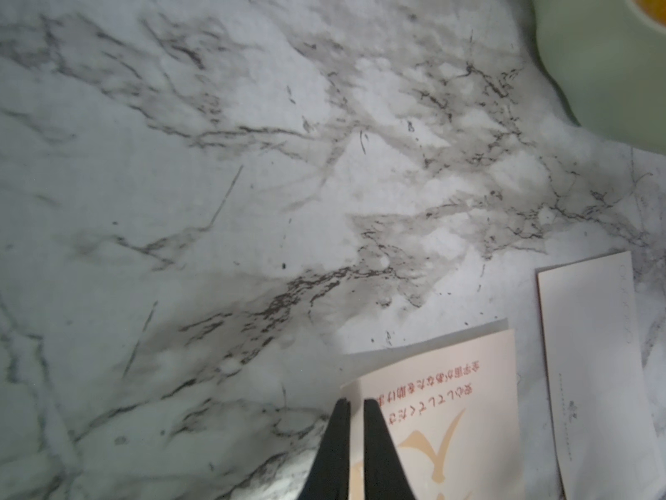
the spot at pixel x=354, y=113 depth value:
11.1 centimetres
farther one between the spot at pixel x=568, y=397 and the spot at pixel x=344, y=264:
The spot at pixel x=568, y=397
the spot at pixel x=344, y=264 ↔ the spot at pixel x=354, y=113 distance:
5.6 centimetres
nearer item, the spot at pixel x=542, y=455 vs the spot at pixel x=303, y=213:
The spot at pixel x=303, y=213
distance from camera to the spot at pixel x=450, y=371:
11.9 centimetres
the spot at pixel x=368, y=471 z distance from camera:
6.7 centimetres
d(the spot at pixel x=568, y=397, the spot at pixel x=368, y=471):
14.5 centimetres
